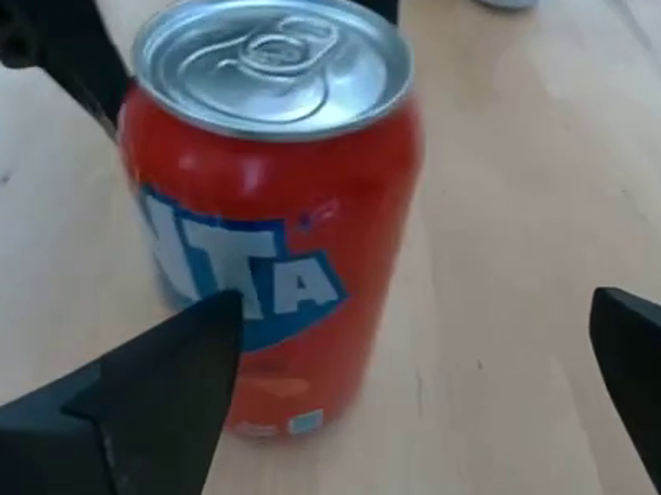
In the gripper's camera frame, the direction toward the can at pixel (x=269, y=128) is up.
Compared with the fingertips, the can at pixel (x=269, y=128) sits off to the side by 27 mm to the left.
